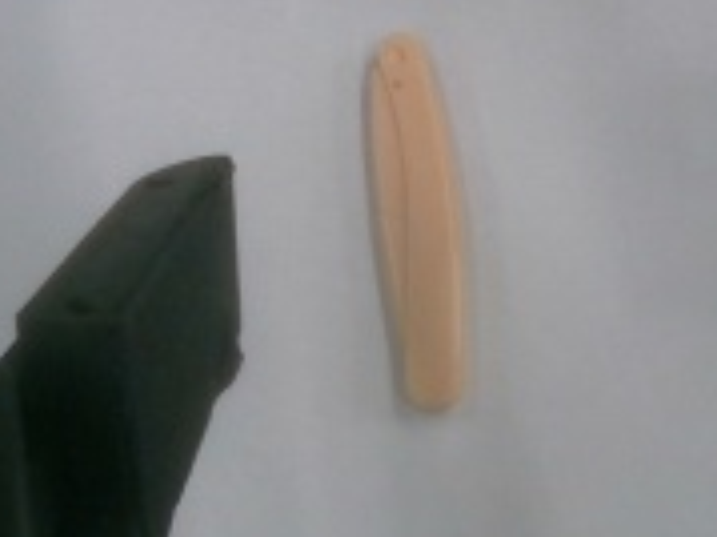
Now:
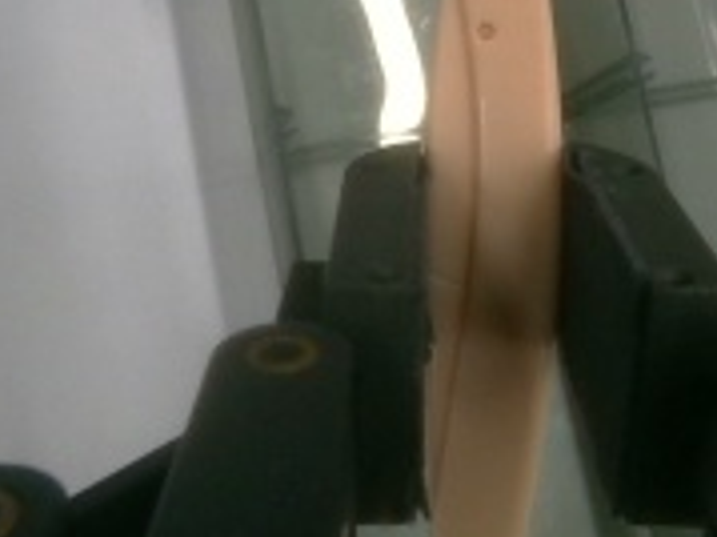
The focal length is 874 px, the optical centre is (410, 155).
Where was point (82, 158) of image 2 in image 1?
out of view
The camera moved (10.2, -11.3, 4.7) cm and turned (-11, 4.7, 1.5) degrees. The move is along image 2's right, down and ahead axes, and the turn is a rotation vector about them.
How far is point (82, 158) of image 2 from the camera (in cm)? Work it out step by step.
In image 1: out of view, so can't triangulate
Depth ≈ 16.7 cm
